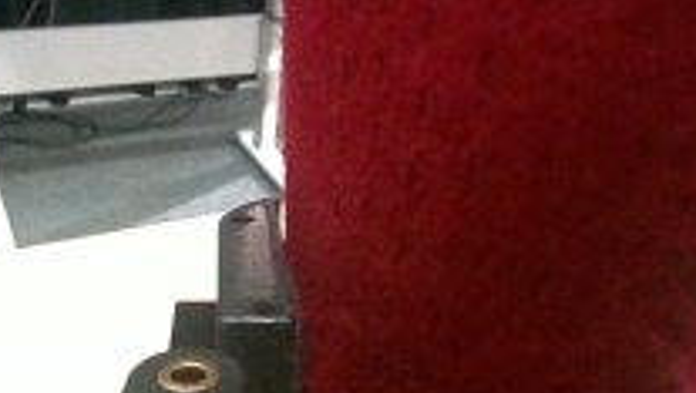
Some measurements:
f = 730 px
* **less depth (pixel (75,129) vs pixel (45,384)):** Pixel (45,384).
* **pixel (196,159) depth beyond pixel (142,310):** 1.45 m.
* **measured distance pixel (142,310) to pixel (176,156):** 1.49 m.
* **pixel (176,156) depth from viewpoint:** 1.89 m.
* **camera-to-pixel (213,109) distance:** 2.18 m.
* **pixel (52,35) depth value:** 1.55 m.
